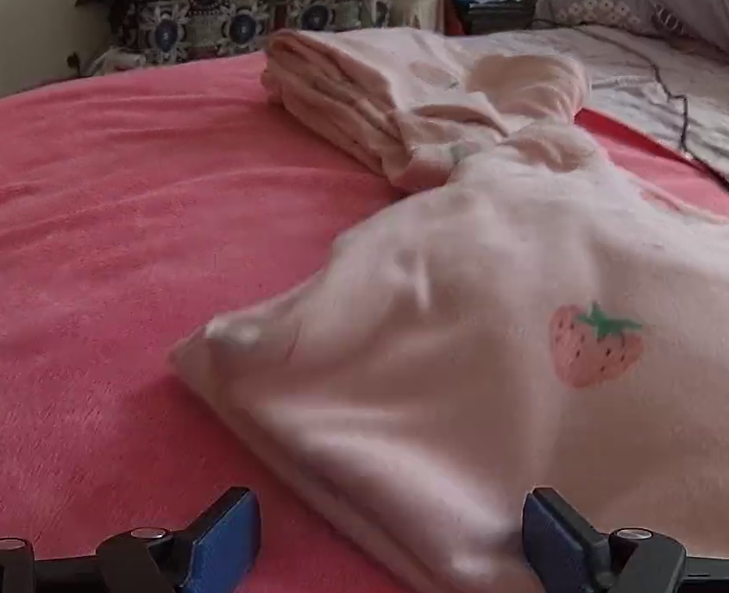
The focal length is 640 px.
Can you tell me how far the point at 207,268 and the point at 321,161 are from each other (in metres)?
0.13

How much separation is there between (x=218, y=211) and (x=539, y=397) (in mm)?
187

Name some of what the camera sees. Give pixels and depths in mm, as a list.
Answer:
- strawberry (594, 343): 180 mm
- pale pink garment (518, 346): 178 mm
- pink blanket (50, 275): 243 mm

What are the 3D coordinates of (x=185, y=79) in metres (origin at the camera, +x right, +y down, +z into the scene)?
(-0.141, -0.172, 0.476)

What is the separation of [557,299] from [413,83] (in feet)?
0.87

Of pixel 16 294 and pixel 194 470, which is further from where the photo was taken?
pixel 16 294

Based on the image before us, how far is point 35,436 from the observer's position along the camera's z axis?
0.566 feet

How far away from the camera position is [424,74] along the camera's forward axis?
428mm

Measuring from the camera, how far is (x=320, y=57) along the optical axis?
389mm

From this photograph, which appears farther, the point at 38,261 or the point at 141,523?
the point at 38,261

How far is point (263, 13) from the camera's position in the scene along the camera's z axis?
4.730ft

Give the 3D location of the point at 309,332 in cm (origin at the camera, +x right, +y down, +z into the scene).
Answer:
(-1.5, 1.0, 18.0)

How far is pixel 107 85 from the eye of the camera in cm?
44.8

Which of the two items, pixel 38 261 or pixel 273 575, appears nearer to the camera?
pixel 273 575

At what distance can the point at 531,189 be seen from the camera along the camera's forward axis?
9.32 inches

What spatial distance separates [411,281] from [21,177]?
0.863 feet

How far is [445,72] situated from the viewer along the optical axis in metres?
0.44

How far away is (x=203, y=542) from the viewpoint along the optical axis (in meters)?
0.10
